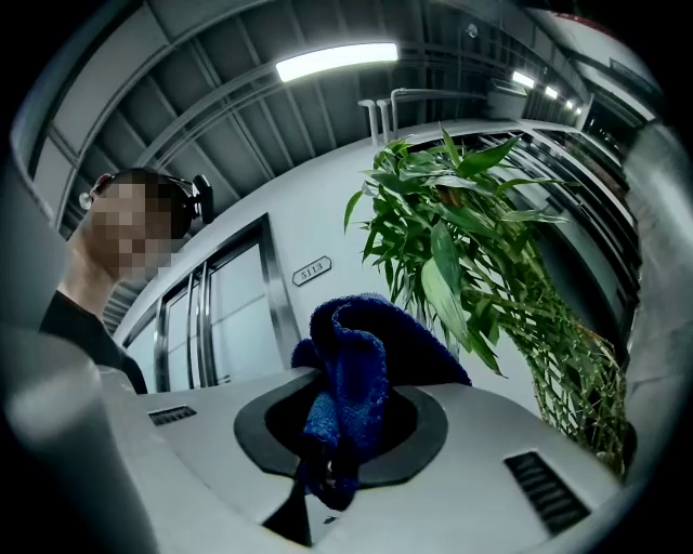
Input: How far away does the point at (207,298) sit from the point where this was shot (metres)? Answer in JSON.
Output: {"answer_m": 1.200}
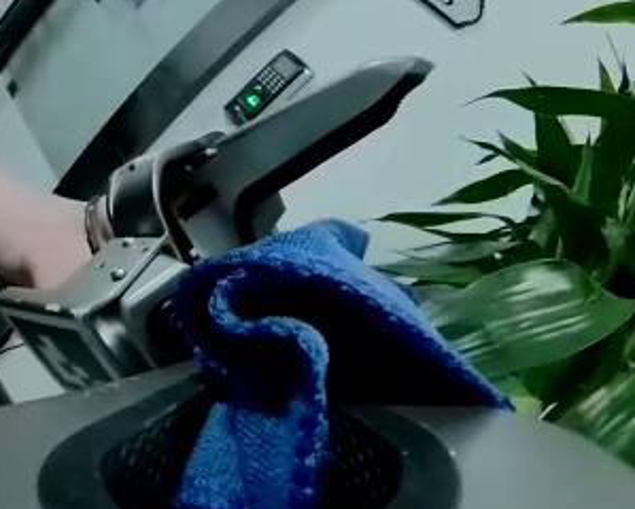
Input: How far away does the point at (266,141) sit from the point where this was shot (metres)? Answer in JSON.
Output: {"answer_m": 0.106}
